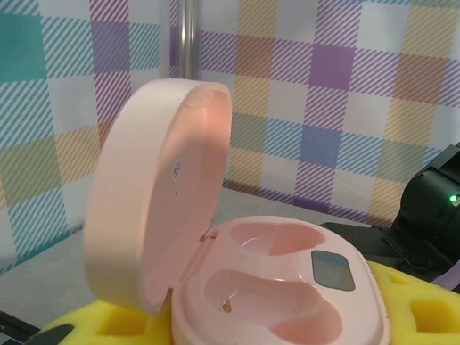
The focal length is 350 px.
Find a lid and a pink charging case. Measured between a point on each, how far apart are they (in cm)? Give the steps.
Lid: pixel (170, 109), depth ≈ 5.8 cm
Pink charging case: pixel (275, 291), depth ≈ 6.8 cm
Gap in the image plane ≈ 3.9 cm
Depth gap = 6.8 − 5.8 = 1.0 cm
Total distance = √(gap in the image plane² + depth gap²) = √(3.9² + 1.0²) = 4.0 cm
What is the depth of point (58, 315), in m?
0.425
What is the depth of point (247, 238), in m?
0.090
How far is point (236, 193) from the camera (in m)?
0.791
